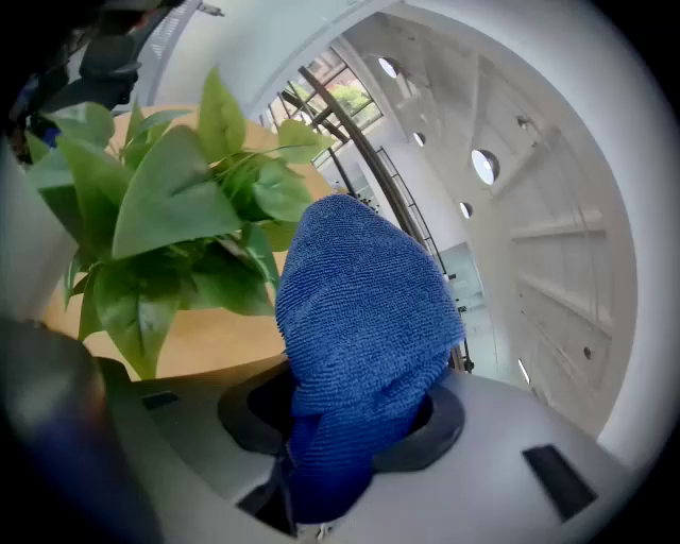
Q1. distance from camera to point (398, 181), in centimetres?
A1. 592.5 centimetres.

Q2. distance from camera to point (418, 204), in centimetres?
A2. 572.0 centimetres.

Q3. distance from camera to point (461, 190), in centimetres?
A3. 471.7 centimetres.

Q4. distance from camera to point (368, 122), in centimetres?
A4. 465.4 centimetres.

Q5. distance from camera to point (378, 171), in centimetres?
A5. 78.2 centimetres.

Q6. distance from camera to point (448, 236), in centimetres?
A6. 529.6 centimetres.

